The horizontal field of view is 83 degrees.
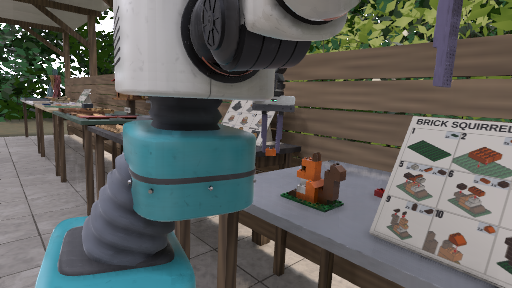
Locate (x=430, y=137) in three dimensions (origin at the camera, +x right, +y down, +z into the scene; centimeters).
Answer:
(39.5, -1.5, 66.1)

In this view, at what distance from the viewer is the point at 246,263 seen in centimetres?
185.1

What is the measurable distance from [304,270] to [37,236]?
6.127 feet

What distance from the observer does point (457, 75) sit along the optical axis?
3.689 feet

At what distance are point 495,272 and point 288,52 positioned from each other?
0.523m

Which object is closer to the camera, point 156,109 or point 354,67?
point 156,109

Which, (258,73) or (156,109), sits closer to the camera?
(258,73)

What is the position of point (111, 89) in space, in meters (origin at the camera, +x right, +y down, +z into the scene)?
(-2.089, -0.788, 4.223)

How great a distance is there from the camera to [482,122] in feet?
1.983

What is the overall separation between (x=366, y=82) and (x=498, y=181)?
929mm

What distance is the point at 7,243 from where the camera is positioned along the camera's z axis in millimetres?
1956

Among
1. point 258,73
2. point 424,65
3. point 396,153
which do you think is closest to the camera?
point 258,73

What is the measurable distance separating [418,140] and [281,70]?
415 mm

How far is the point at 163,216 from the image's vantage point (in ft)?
1.278

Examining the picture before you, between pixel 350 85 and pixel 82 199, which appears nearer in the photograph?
pixel 350 85

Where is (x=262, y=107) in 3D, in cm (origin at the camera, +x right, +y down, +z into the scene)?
(2.0, -11.0, 88.1)

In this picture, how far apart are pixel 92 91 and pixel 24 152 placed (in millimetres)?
1445

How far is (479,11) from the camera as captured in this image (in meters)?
2.121

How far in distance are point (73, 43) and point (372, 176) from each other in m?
11.936

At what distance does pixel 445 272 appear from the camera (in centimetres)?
51.9

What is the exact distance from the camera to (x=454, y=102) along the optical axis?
3.732ft

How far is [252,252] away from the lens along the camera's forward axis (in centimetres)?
198.6

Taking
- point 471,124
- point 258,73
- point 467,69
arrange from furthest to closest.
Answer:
1. point 467,69
2. point 471,124
3. point 258,73
